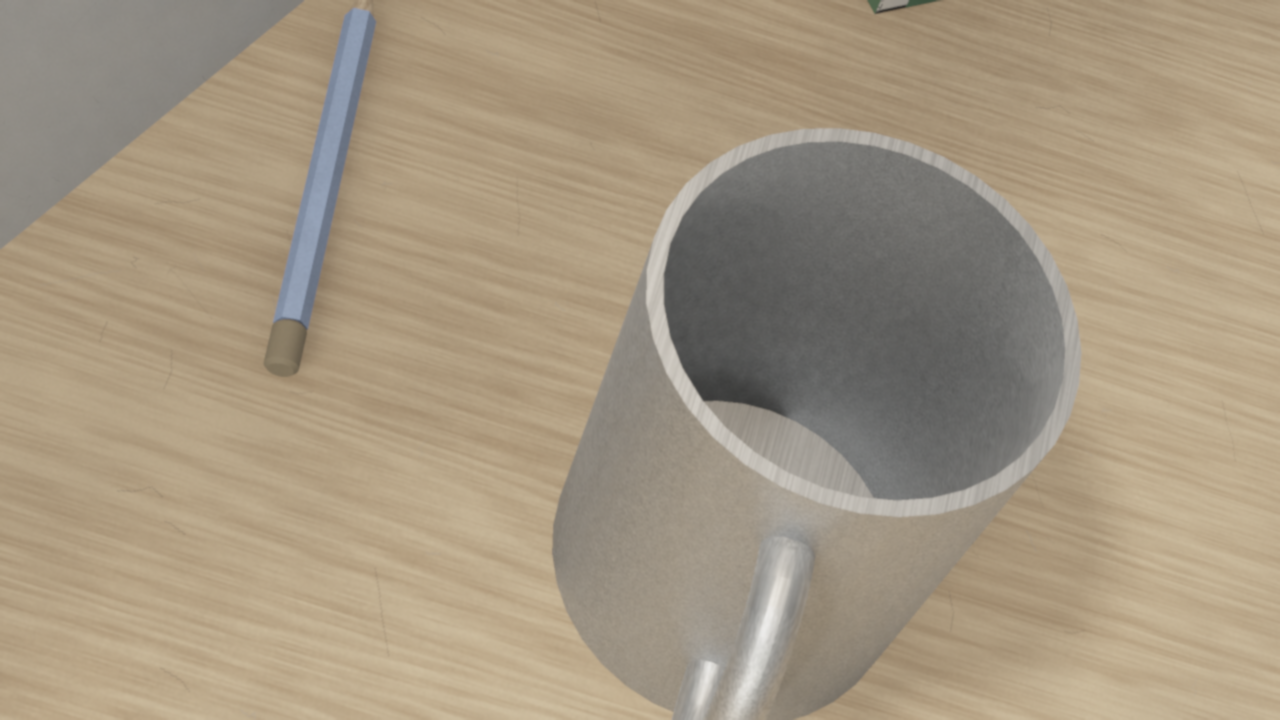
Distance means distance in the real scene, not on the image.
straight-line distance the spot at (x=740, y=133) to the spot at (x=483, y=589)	143 mm
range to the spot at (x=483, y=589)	417 mm
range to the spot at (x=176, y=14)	435 mm
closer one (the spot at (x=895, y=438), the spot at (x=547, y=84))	the spot at (x=895, y=438)
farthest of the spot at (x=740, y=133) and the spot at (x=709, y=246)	the spot at (x=740, y=133)
